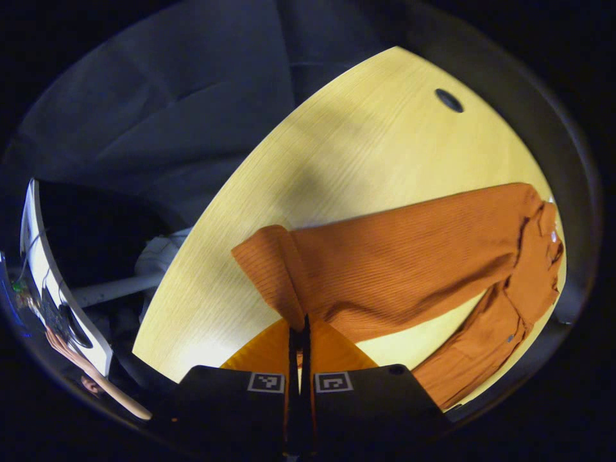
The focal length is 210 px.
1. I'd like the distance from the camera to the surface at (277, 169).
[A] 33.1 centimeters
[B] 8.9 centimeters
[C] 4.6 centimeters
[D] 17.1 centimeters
[D]
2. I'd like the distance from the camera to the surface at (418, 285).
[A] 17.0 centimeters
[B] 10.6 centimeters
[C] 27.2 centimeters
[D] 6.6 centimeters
[A]
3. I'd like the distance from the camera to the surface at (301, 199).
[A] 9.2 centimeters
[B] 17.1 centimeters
[B]
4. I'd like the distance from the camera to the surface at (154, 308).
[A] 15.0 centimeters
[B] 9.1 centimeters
[A]
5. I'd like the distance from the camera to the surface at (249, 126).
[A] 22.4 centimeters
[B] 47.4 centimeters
[B]
